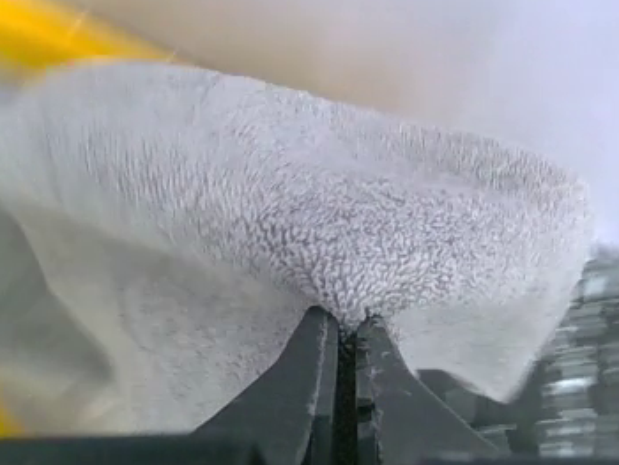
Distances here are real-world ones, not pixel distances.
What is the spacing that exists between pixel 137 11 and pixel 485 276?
0.33m

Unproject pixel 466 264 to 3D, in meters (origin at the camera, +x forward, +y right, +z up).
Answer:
(0.164, 0.038, -0.008)

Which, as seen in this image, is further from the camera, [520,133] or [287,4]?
[520,133]

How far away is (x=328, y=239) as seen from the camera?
0.16 metres

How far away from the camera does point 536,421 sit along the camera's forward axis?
0.47m

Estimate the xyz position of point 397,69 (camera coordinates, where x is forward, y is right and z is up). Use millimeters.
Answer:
(394, 50, 93)

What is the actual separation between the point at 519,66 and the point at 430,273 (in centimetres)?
23.3

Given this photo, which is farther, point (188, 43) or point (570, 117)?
point (188, 43)

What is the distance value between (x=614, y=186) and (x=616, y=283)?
0.12 m

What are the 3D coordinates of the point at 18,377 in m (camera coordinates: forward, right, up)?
(0.369, -0.151, -0.076)

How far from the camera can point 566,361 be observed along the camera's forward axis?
0.48 m

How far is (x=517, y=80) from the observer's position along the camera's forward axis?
0.36 meters

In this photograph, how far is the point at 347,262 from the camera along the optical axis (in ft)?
0.50

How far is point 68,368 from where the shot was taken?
1.203 ft

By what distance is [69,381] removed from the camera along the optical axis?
367mm

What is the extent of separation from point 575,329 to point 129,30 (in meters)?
0.37

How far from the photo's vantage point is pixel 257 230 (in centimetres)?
16.8

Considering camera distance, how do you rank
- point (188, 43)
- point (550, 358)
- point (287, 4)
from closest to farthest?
point (287, 4) < point (188, 43) < point (550, 358)

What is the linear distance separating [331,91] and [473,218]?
28.2 centimetres

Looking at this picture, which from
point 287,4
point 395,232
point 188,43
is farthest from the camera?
point 188,43

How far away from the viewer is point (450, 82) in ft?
1.27

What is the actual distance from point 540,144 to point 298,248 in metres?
0.30

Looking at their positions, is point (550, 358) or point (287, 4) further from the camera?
point (550, 358)
